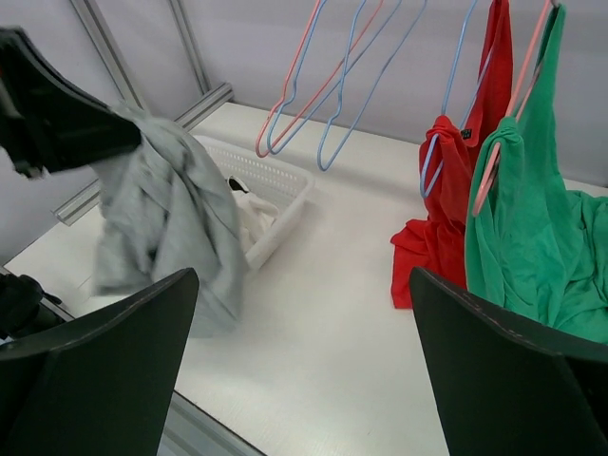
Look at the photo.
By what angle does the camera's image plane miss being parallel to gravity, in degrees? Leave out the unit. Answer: 47
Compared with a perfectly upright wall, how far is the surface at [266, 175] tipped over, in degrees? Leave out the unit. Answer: 11
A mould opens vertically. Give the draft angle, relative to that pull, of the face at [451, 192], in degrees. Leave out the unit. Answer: 20
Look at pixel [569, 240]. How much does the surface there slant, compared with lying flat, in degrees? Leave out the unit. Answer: 10
